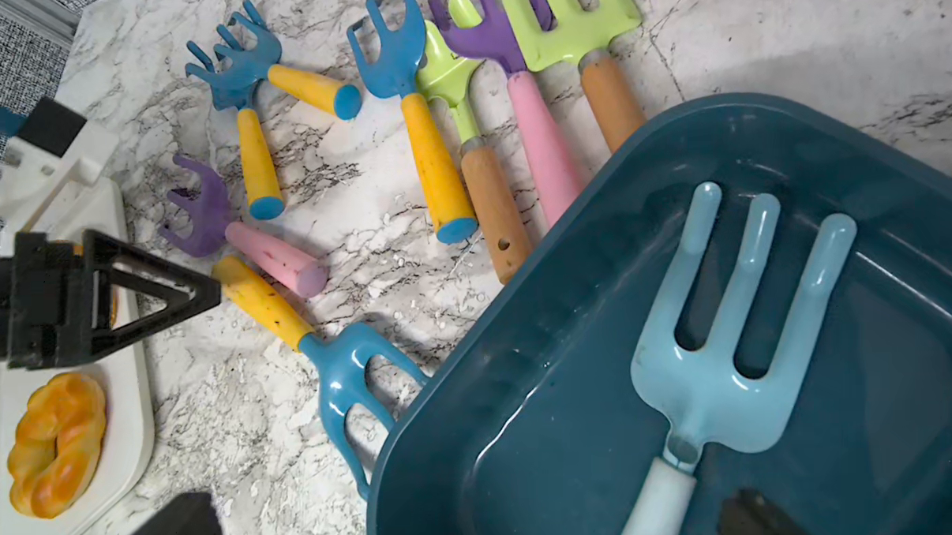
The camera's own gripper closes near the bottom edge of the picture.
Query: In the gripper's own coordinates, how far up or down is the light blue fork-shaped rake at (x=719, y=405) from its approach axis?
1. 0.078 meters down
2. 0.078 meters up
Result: 1
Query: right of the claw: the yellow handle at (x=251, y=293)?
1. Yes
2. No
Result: 2
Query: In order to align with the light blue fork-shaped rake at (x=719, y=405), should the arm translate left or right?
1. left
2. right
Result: 2
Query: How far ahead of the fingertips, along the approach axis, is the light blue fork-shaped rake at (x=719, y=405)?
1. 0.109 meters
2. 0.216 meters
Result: 1
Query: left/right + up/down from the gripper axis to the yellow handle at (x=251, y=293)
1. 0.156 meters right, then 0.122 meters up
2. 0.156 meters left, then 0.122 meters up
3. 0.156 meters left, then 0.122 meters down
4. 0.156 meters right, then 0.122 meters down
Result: 3
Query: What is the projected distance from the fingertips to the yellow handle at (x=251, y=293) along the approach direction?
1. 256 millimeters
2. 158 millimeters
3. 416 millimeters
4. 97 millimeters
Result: 1
